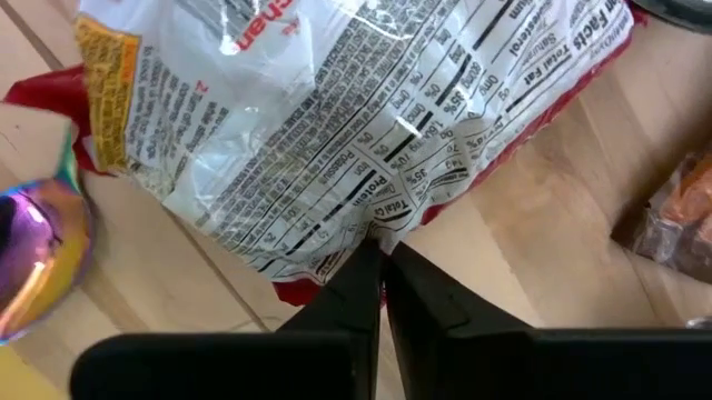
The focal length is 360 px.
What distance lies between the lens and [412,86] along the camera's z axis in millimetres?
73

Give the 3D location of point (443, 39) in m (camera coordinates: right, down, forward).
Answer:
(0.018, -0.032, 0.072)

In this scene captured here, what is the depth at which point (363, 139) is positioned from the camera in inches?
3.05

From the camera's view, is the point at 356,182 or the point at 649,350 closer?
the point at 649,350

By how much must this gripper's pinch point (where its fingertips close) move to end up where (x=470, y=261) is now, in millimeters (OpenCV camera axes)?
(30, 3, 16)

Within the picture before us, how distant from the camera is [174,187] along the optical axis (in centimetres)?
8.3

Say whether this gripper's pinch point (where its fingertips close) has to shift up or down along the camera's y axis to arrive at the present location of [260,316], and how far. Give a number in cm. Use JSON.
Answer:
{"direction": "down", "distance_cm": 2.4}

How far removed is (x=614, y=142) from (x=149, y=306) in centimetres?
16.8

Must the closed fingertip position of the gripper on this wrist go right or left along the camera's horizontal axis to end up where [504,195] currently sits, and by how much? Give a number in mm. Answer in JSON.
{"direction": "right", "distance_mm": 39}

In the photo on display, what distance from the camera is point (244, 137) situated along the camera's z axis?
0.255ft

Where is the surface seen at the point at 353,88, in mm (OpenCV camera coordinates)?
(0, -22, 73)

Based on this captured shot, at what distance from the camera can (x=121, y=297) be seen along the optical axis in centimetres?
12.8

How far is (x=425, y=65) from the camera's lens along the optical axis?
72mm

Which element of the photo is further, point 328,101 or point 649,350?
point 328,101

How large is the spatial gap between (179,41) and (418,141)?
0.052 m

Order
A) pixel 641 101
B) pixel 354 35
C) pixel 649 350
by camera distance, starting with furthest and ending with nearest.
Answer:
pixel 641 101
pixel 354 35
pixel 649 350

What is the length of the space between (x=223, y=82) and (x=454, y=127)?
1.91 inches

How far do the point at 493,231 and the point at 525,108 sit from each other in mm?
54

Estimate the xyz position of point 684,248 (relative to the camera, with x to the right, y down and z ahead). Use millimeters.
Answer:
(110, 17, 120)

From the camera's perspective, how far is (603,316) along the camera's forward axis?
13.1 centimetres

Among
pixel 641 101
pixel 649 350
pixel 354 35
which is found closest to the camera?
pixel 649 350

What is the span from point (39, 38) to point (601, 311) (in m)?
0.205

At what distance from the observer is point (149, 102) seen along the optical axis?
0.077m

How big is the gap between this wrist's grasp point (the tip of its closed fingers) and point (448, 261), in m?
0.028

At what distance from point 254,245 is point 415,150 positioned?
0.147ft

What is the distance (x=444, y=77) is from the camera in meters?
0.073

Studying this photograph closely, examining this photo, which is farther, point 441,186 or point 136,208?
point 136,208
